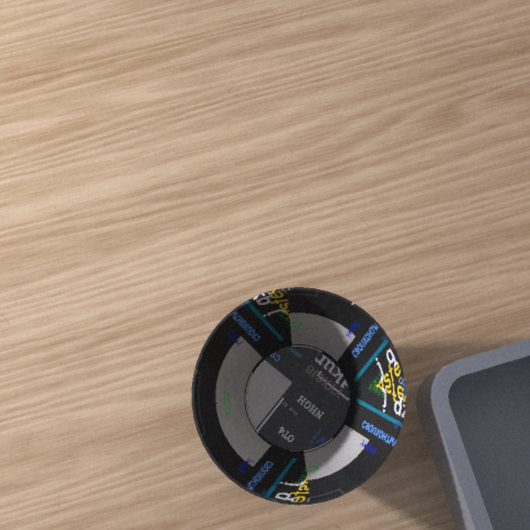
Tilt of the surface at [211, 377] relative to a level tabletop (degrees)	62 degrees
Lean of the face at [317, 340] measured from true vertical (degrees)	29 degrees
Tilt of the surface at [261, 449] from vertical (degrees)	28 degrees
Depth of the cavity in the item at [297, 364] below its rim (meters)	0.04 m
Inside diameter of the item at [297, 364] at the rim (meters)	0.09 m
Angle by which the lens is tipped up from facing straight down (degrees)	15 degrees
